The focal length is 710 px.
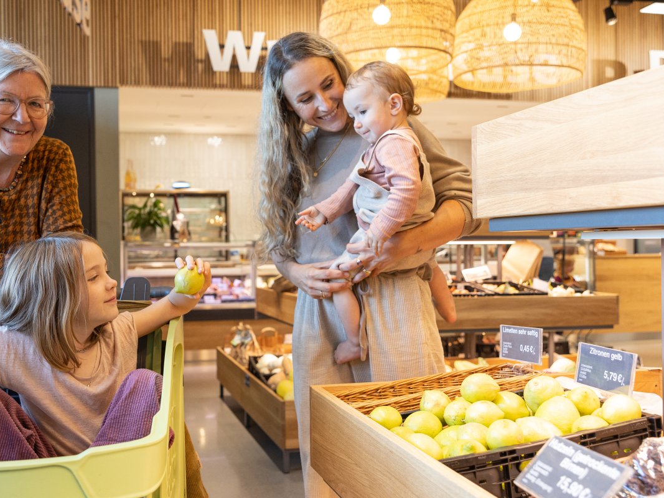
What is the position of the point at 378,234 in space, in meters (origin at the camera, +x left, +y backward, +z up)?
(-0.10, -1.66, 0.03)

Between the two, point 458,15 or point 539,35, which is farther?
point 458,15

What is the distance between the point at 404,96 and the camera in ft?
6.00

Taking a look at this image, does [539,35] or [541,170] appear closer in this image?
[541,170]

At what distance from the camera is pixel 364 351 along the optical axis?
5.92ft

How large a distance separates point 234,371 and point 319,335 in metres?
2.69

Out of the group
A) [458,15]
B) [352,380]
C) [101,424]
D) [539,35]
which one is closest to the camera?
[101,424]

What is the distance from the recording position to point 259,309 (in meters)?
5.02

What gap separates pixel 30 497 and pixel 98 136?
6444 millimetres

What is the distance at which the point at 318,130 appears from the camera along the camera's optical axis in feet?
6.42

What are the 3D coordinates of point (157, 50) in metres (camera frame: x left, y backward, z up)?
(1.79, -7.21, 2.04)

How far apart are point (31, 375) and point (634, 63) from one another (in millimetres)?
8888

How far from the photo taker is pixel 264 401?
370cm

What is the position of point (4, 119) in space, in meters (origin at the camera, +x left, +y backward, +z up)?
(0.78, -1.63, 0.31)

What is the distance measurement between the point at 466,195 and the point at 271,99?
56cm

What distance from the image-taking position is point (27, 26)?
667 cm

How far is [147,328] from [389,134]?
0.76m

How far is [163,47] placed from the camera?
7231mm

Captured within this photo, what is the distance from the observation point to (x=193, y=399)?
503cm

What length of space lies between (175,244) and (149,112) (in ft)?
8.39

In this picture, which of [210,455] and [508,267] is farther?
[508,267]

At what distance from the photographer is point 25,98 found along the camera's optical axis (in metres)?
1.65

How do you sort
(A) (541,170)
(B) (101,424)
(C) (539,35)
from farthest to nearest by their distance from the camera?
(C) (539,35)
(B) (101,424)
(A) (541,170)
